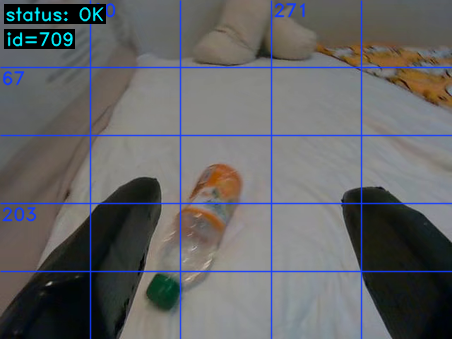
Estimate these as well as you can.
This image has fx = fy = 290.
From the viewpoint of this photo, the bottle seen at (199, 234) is 31.1 cm away.
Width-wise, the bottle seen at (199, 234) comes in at 5.8 cm.
